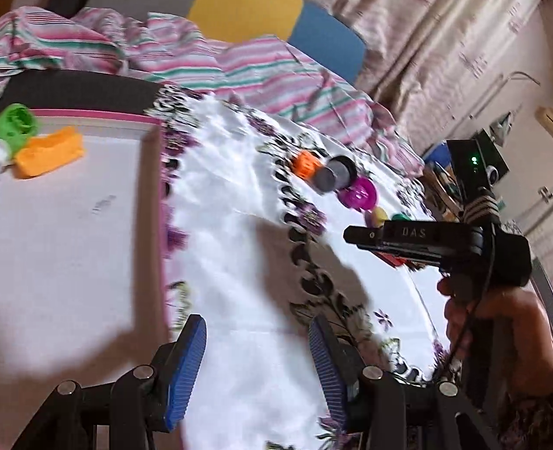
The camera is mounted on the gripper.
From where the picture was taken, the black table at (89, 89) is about 290 millimeters away.
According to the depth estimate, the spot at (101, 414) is 53 millimeters from the camera.
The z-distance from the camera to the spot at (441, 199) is 1907 millimeters.
